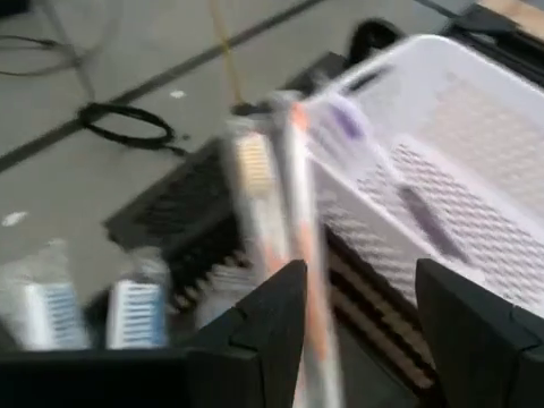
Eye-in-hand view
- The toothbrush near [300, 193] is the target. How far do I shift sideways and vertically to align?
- The offset is 21 millimeters to the left and 5 millimeters up.
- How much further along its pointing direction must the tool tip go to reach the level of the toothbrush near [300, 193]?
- 62 millimeters along the approach axis.
